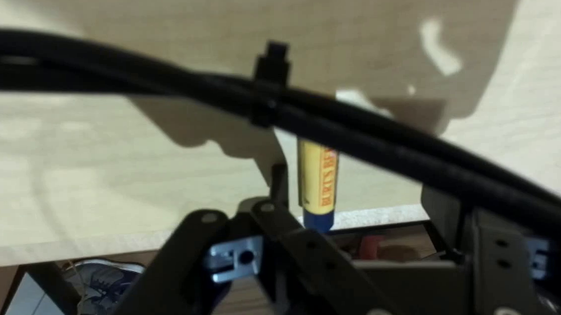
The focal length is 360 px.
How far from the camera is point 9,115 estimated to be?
0.442 feet

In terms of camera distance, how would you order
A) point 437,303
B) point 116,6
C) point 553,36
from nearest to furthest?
1. point 437,303
2. point 116,6
3. point 553,36

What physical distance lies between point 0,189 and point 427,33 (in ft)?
0.594

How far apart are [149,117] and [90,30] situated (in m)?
0.036

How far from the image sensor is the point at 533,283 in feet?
0.268

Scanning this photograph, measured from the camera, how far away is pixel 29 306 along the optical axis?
1342mm

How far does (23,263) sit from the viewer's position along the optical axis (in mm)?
190

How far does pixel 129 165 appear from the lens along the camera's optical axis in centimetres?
15.5

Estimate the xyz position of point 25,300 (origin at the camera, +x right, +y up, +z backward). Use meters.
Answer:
(-0.897, -0.503, -1.324)

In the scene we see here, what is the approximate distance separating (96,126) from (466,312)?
0.444 ft

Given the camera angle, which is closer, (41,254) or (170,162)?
(170,162)

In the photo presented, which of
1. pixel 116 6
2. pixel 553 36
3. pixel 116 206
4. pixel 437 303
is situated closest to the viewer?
pixel 437 303

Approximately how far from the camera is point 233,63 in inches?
5.09

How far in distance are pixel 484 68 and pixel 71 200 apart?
18.2 cm

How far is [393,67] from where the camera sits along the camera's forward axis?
136 millimetres

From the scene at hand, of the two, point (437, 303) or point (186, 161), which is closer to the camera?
point (437, 303)

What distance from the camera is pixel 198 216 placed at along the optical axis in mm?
120

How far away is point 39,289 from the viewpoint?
137.9 centimetres

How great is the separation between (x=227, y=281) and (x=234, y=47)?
0.078 metres

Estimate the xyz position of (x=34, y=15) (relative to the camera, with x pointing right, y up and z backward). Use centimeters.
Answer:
(-7.5, 4.3, -11.3)

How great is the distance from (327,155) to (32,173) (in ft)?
0.395

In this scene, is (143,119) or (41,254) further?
(41,254)

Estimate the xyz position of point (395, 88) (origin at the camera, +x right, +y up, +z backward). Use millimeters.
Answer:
(46, 27, -143)
